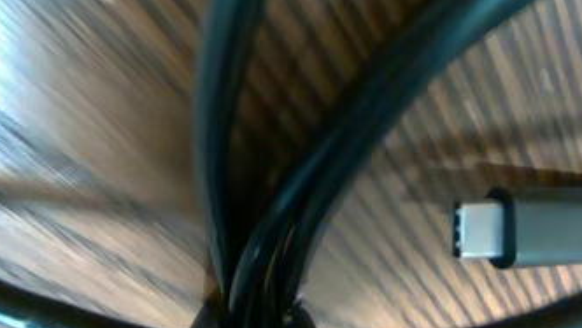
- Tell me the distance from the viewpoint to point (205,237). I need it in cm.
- About 8.5 cm
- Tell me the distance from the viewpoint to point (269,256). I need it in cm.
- About 8.2 cm
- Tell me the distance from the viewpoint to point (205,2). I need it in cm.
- About 6.0 cm
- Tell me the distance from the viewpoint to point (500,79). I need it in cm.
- About 7.5 cm
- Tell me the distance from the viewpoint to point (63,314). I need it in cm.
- About 8.6 cm
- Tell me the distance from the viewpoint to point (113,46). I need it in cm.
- About 6.2 cm
